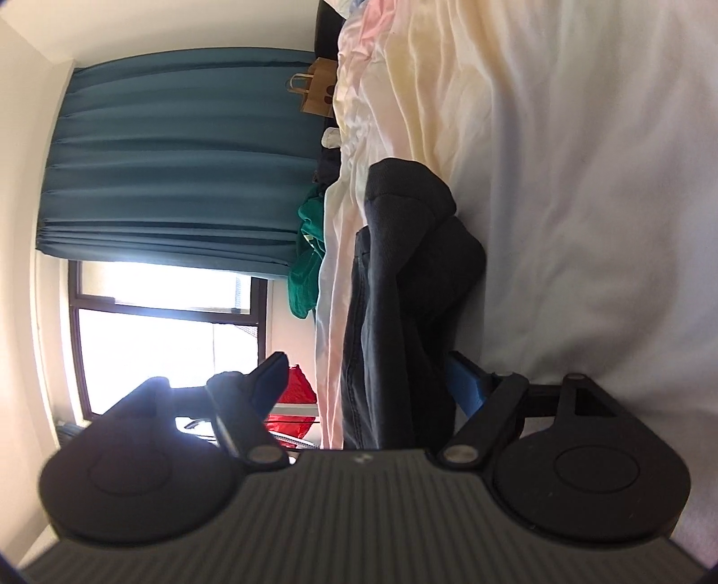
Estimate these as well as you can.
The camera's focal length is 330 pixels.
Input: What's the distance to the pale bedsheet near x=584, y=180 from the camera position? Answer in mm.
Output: 104mm
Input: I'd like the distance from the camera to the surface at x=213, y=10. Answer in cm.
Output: 114.3cm
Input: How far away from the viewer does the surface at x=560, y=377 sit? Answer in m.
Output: 0.107m
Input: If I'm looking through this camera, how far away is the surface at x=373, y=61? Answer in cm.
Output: 46.5cm
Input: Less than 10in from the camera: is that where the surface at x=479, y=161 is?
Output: yes
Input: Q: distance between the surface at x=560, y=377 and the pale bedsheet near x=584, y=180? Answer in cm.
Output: 7.5cm
